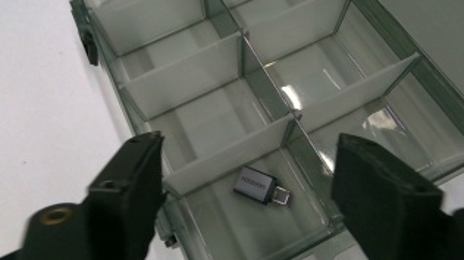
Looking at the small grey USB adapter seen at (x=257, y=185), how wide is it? Roughly 1.3 cm.
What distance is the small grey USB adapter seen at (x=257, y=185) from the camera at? It's about 15.8 cm away.
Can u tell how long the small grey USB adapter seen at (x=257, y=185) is I'd put the small grey USB adapter seen at (x=257, y=185) at 2.7 cm.
